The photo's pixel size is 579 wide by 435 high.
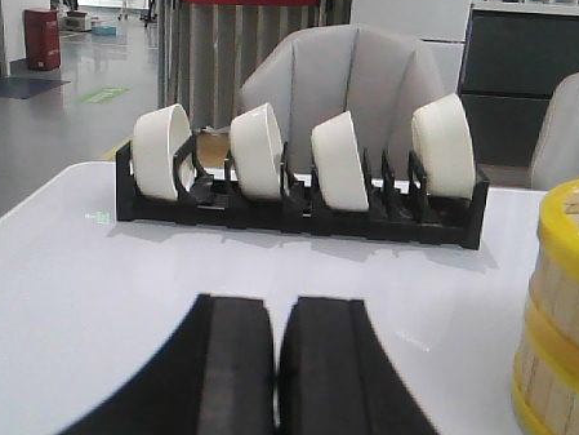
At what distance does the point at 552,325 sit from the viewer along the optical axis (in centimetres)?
39.2

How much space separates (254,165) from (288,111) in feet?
2.839

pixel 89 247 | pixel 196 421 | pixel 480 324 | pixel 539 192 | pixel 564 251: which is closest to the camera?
pixel 196 421

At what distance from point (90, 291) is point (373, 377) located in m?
0.501

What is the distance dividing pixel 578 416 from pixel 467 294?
228mm

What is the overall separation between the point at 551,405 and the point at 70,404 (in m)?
0.301

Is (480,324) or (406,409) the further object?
(480,324)

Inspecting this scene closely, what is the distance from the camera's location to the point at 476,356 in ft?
1.641

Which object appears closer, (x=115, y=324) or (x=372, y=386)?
(x=372, y=386)

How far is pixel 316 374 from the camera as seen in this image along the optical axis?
0.092 m

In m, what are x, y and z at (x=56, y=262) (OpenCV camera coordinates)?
(-0.224, 0.043, 0.605)

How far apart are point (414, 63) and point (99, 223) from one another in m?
0.985

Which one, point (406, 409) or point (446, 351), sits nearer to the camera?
point (406, 409)

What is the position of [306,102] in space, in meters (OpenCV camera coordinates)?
(0.041, -0.282, 1.547)

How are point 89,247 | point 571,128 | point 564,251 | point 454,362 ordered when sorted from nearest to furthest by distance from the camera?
point 564,251 < point 454,362 < point 89,247 < point 571,128

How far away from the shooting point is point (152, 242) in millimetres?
665

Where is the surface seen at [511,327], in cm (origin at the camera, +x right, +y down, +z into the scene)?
(18.9, 9.3, 54.7)

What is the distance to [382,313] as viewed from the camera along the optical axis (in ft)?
1.819

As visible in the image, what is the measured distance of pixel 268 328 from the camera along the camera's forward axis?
10.6 cm

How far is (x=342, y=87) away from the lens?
155.2 centimetres

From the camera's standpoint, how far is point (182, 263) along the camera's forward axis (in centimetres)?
62.1

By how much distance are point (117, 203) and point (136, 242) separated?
6.6 cm

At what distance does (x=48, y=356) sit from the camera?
460 mm
